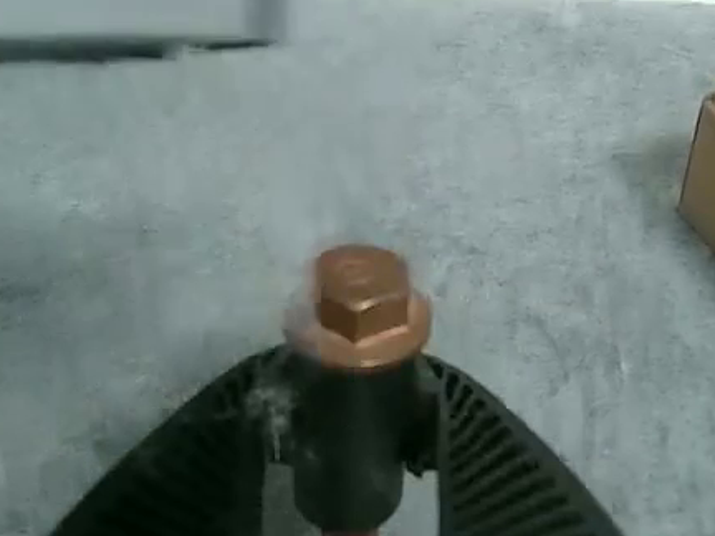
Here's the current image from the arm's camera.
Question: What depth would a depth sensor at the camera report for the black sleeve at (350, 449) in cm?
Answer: 11.1

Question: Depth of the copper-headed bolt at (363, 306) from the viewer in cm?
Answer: 10.0

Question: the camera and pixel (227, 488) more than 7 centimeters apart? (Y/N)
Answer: Y

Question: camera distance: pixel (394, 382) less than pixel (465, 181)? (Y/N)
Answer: Y

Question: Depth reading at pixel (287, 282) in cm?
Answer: 26.1

